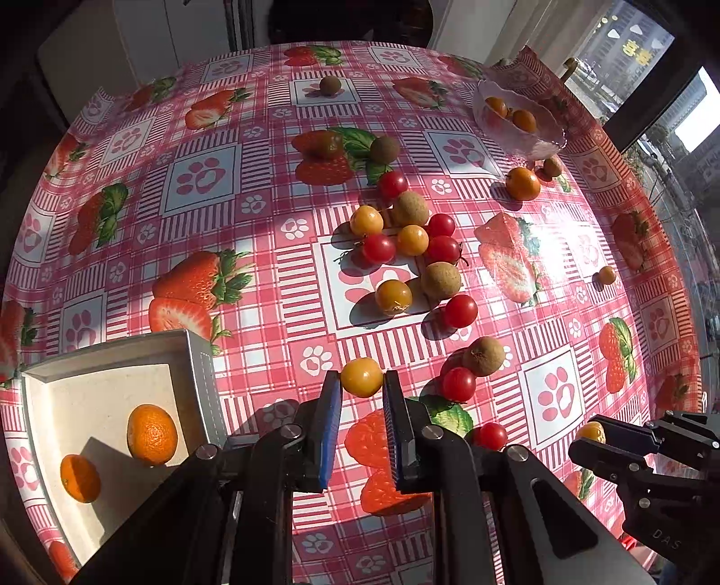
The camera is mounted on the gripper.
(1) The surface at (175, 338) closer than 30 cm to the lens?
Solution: Yep
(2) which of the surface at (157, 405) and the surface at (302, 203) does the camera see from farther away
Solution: The surface at (302, 203)
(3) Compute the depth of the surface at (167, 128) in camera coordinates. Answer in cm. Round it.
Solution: 21 cm
